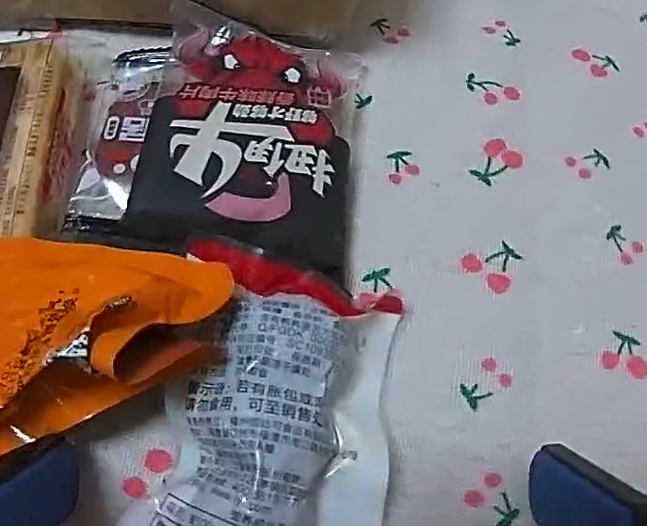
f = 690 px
What's the as-the-crow-flies distance from the spot at <324, 375> to the spot at <46, 32>, in centimetres? Digits only.
15.3
Depth estimate for the spot at <343, 379>, please. (Unit: centimetres) Digits only.
15.1
From the spot at <181, 475>, how far is the spot at <499, 415>, in centimetres? Digits only.
7.4
What is the depth value of the spot at <394, 178>, in centimetres? Digits only.
19.0
Which is closer to where the photo was taken from, the spot at <386, 312> or the spot at <46, 32>?
spot at <386, 312>
